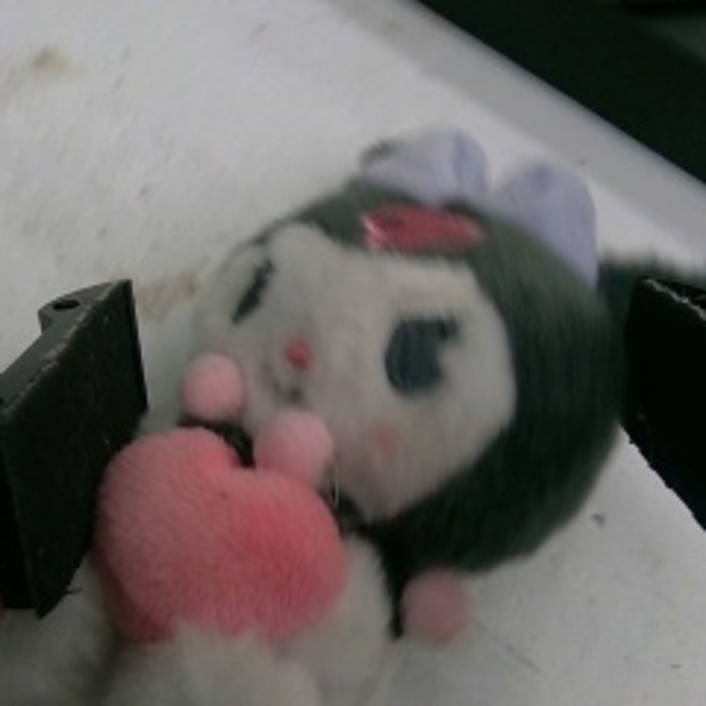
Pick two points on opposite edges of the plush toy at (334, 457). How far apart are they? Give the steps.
True size: about 4.9 cm
Opposite edges: (198, 324), (461, 580)
Size in the image = sqrt((461 - 198)^2 + (580 - 324)^2) = 367 px
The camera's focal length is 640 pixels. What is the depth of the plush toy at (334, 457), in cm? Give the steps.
Depth = focal length * true size / size in the image = 640 * 4.9 / 367 = 8.5 cm
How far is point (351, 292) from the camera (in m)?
0.076
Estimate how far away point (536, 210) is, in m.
0.093
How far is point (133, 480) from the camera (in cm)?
7.0
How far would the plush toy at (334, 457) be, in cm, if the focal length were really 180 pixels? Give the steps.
Depth = focal length * true size / size in the image = 180 * 4.9 / 367 = 2.4 cm
